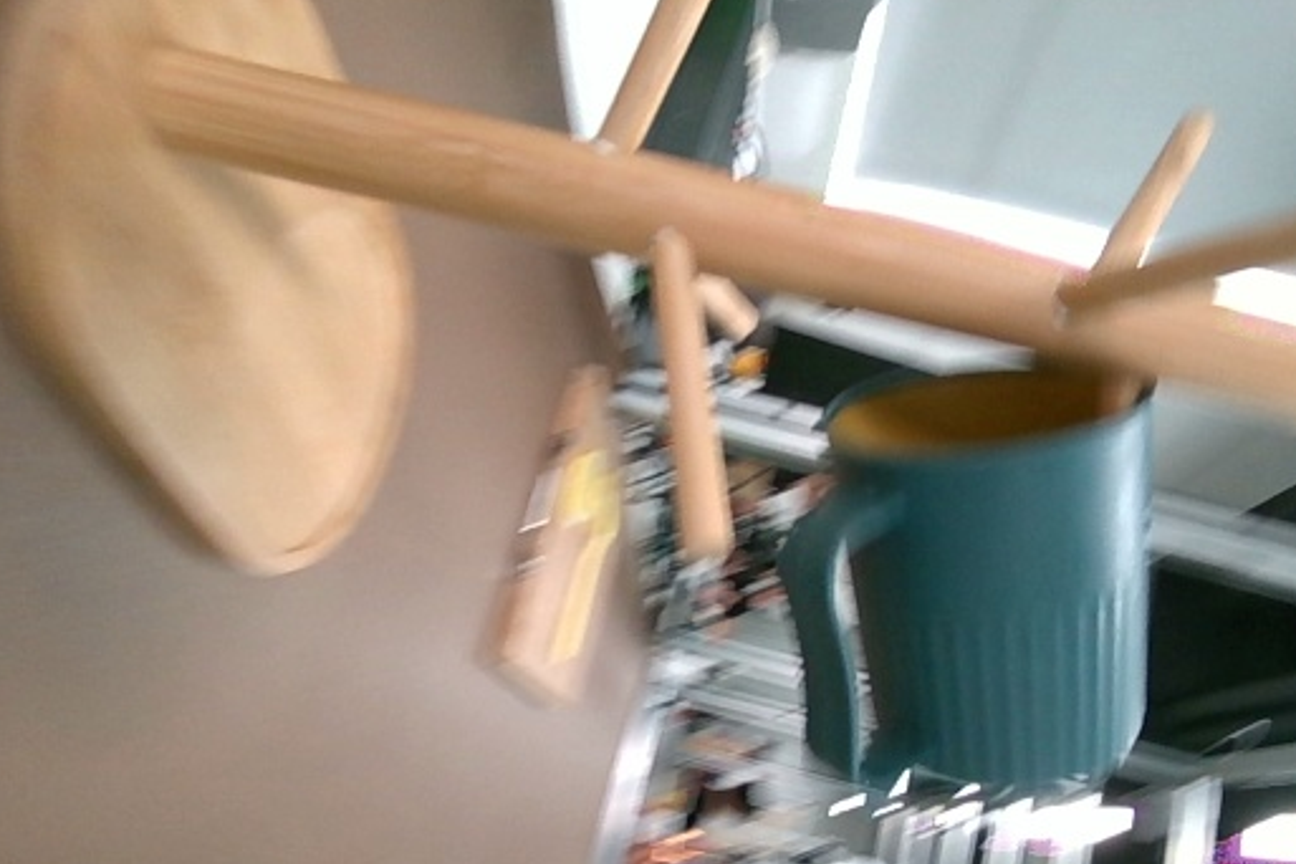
Compute the depth of the rack near x=195, y=271 in camera coordinates. Measure in centimeters.

25.6 cm, roughly.

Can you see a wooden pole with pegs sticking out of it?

Yes, you can.

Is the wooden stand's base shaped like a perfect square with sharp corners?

No, the wooden base has rounded edges.

Would the cup near x=1004, y=584 go between two walls 20 cm apart?

yes

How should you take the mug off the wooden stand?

Grip it gently and ease it off its peg.

